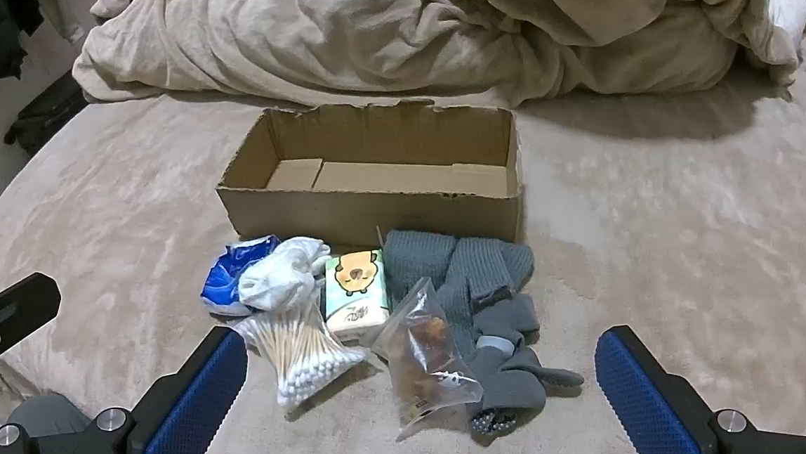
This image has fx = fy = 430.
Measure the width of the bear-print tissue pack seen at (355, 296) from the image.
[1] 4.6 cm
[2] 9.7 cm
1
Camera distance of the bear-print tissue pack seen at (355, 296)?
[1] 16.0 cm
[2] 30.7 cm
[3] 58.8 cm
2
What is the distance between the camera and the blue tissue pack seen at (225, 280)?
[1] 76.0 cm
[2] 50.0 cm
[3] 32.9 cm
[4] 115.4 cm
3
